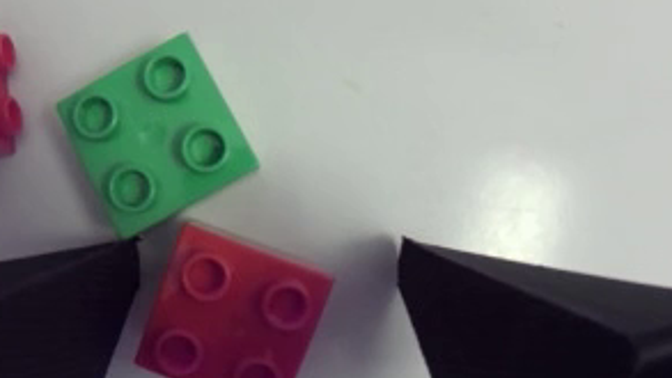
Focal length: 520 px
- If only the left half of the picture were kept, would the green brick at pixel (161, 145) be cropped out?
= no
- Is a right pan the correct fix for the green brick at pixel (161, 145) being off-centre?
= no
